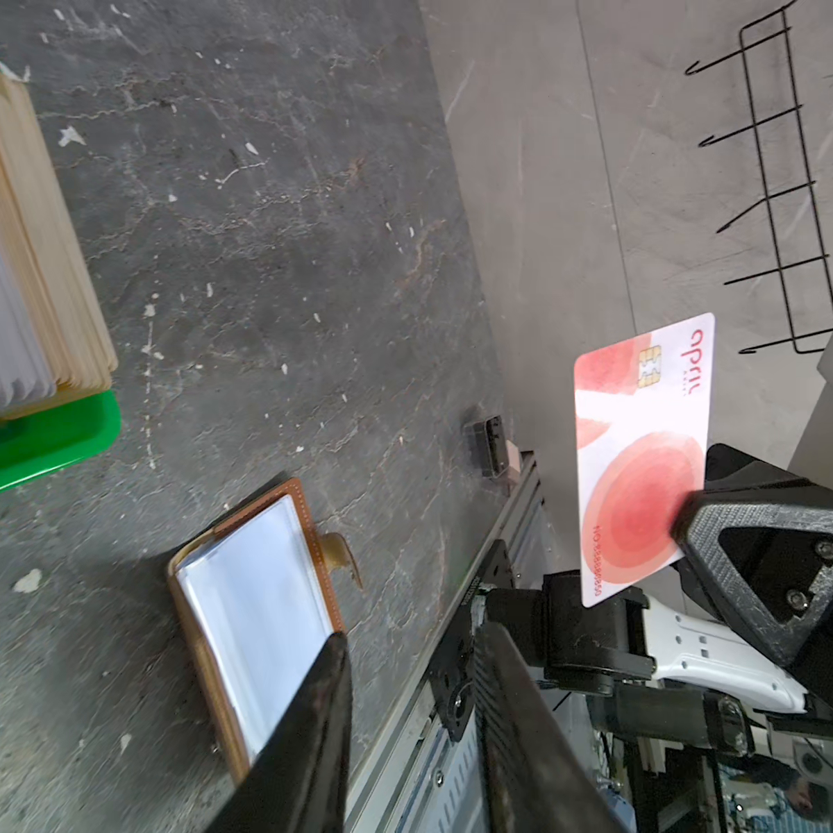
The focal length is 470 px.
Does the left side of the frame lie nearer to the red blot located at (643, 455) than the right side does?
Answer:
no
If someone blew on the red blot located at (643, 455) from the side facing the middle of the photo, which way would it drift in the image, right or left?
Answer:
right
